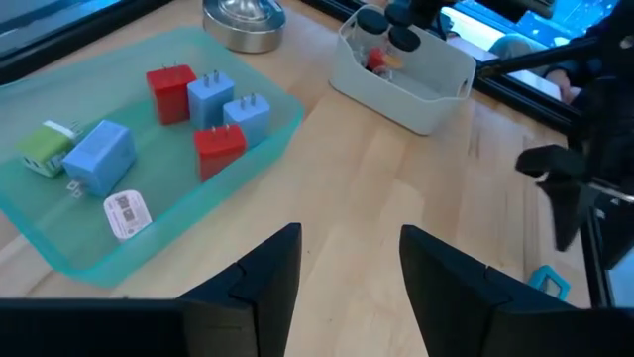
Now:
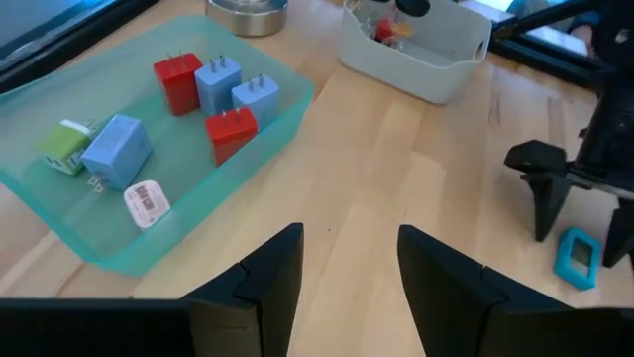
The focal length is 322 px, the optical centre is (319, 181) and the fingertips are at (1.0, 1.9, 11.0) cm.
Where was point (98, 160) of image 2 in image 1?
[80, 165]
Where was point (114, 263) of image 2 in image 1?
[86, 273]
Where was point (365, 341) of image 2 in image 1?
out of view
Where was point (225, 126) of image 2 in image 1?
[213, 141]
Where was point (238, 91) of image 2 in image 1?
[229, 108]
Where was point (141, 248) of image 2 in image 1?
[116, 259]
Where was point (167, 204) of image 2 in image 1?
[148, 216]
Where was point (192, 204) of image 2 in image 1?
[174, 218]
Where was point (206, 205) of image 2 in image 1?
[188, 220]
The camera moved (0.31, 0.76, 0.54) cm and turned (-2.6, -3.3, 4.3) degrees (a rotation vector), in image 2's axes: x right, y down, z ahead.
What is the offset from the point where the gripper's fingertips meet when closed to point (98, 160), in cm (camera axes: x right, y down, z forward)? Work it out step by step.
In image 1: (80, 165)
Lens distortion: small
With the camera's turn undone = (80, 165) rotated by (2.6, 3.3, -4.3) degrees = (106, 168)
Shift in x = 106 − 98 = 8 px, too small to triangulate
Depth ≈ 27.4 cm
Right of the camera ≈ -19.1 cm
Down from the camera ≈ -1.9 cm
Offset = (right, down, depth) − fingertips = (-19.1, -1.9, 27.4) − (1.0, 1.9, 11.0) = (-20.1, -3.8, 16.4) cm
Between the fingers? no
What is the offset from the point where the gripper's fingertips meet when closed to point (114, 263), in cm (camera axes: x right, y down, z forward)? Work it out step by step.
In image 1: (86, 273)
Lens distortion: small
With the camera's turn undone = (86, 273) rotated by (2.6, 3.3, -4.3) degrees = (122, 270)
Shift in x = 122 − 114 = 8 px, too small to triangulate
Depth ≈ 22.3 cm
Right of the camera ≈ -14.4 cm
Down from the camera ≈ 5.7 cm
Offset = (right, down, depth) − fingertips = (-14.4, 5.7, 22.3) − (1.0, 1.9, 11.0) = (-15.4, 3.8, 11.3) cm
Between the fingers? no
